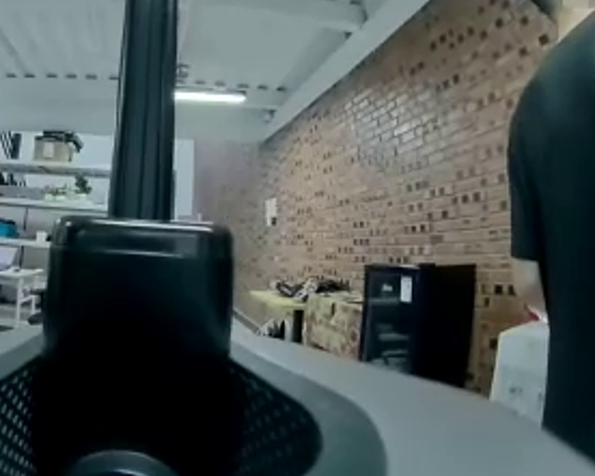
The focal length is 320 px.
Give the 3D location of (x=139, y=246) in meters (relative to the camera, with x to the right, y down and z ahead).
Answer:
(-0.033, 0.003, 0.065)

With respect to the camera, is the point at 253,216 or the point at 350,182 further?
the point at 253,216

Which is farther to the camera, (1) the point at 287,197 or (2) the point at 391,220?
(1) the point at 287,197

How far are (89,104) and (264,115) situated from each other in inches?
69.16

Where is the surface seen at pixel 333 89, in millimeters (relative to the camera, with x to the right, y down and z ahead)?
(308, -1036, 2316)

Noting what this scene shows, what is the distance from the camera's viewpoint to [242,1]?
63.63 inches

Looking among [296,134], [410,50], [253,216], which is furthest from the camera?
[253,216]

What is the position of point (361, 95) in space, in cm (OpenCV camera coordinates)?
(44.4, -86.4, 206.6)

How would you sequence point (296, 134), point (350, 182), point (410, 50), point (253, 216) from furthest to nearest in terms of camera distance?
point (253, 216)
point (296, 134)
point (350, 182)
point (410, 50)

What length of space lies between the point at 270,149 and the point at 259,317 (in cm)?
161.9

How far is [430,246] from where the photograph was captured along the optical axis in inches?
65.61

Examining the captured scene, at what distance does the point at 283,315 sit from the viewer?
8.602 ft

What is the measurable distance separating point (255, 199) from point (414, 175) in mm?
2039

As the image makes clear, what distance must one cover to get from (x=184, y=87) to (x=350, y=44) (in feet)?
4.098

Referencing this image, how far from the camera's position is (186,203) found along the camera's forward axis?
472.2cm

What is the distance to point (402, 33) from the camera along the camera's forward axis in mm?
1702

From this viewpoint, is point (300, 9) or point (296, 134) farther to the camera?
point (296, 134)

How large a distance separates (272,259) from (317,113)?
1342mm

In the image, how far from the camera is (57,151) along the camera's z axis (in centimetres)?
204.4

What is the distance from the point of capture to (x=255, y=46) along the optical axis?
2.237m

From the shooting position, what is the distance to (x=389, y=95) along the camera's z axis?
1855 mm

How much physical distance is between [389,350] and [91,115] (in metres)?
2.850

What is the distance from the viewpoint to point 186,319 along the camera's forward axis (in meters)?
0.070
